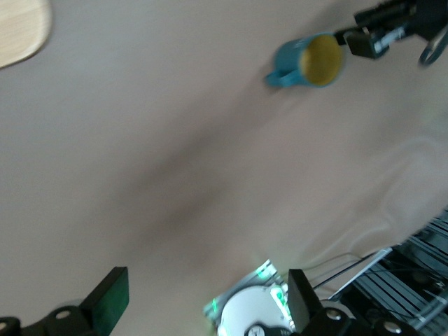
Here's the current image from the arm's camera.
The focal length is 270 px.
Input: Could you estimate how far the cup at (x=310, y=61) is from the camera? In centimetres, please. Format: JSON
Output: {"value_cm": 46.5}
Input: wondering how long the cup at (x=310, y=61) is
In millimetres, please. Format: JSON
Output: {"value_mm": 113}
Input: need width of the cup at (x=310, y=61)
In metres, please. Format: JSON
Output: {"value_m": 0.073}
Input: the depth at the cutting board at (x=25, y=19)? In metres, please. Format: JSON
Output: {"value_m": 0.363}
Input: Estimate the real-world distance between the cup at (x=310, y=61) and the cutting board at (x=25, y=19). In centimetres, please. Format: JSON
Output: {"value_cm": 42.8}
